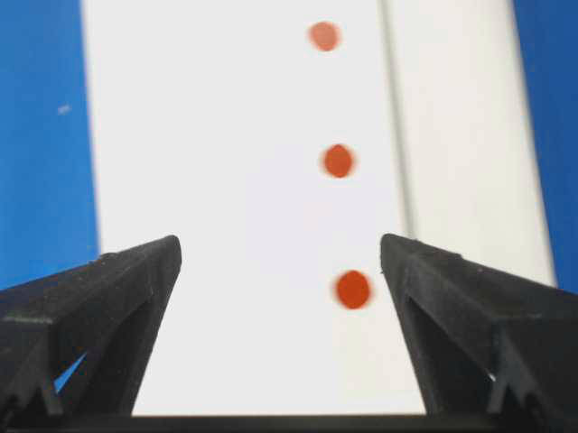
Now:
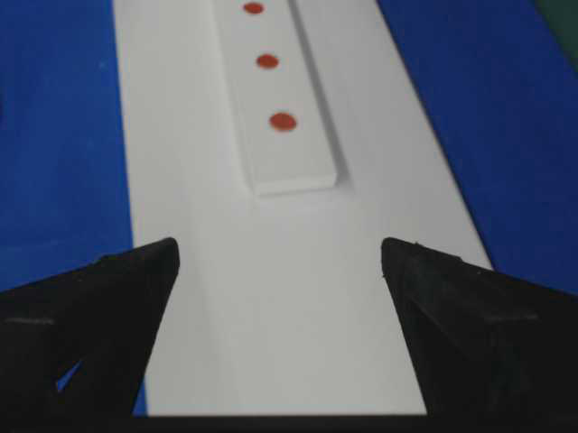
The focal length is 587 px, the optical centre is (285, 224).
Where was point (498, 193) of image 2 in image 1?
out of view
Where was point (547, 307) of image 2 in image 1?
on the gripper
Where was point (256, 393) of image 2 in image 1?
out of view
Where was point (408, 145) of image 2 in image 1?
hidden
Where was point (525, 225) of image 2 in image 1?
out of view
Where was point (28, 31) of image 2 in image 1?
out of view
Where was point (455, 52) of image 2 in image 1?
out of view
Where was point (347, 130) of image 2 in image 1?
hidden
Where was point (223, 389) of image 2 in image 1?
out of view
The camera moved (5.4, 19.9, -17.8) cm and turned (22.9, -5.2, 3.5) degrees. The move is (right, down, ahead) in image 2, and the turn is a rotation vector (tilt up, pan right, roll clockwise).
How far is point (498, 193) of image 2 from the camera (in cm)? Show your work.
In image 1: out of view, so can't triangulate
Estimated depth ≈ 41.1 cm
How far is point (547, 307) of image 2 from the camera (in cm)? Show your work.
In image 1: it moves with the camera, so can't triangulate
Estimated depth ≈ 9.6 cm
